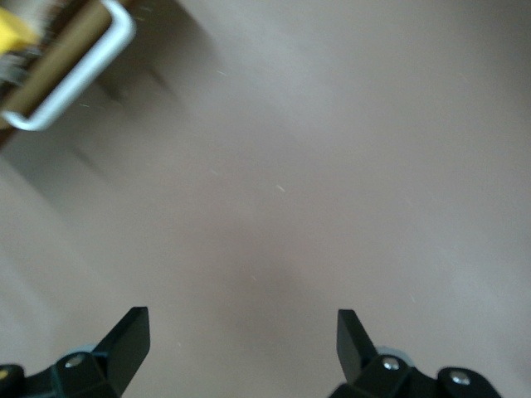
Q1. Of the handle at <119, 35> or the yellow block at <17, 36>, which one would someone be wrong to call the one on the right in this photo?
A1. The yellow block

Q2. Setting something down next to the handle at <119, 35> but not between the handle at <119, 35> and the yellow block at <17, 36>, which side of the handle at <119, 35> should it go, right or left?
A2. Right

